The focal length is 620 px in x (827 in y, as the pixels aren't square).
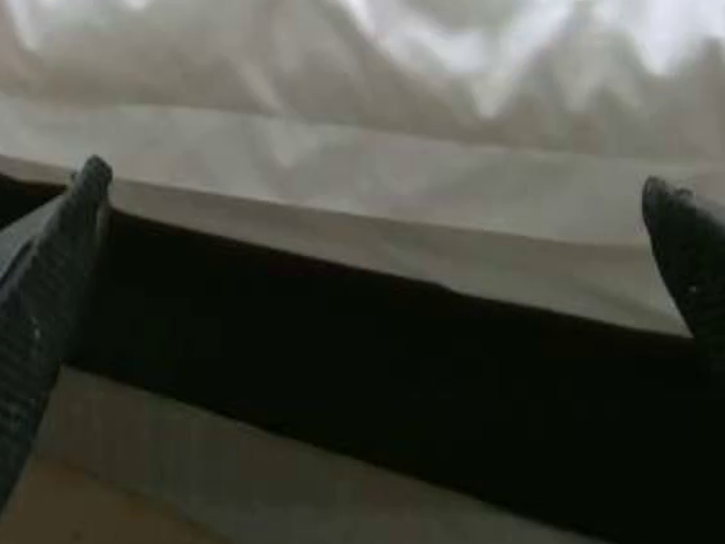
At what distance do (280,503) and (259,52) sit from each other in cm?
29.5

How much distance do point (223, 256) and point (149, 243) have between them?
5.7 centimetres

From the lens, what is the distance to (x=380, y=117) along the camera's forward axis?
36.7 cm

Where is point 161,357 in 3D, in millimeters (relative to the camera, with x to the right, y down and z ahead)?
(-162, 51, 501)

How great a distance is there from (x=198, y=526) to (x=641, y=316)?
415mm

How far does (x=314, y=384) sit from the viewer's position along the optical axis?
0.480 m

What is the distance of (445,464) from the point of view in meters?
0.480

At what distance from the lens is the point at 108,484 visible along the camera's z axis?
2.083 feet

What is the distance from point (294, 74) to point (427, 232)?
0.114 metres

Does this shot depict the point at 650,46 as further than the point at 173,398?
No

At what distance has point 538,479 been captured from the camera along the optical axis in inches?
18.48

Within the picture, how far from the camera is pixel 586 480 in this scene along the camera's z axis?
46.3 cm

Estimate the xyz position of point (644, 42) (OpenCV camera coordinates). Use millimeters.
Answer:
(146, -89, 323)

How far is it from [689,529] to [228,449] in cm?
35.3

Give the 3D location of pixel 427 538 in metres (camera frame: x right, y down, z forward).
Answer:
(0.050, 0.153, 0.497)

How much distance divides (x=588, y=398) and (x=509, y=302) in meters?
0.076

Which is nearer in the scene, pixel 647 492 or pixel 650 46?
pixel 650 46

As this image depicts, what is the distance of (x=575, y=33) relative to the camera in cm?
33.0

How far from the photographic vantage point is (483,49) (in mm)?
345

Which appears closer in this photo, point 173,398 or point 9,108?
point 9,108

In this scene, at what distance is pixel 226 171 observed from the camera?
1.295 feet
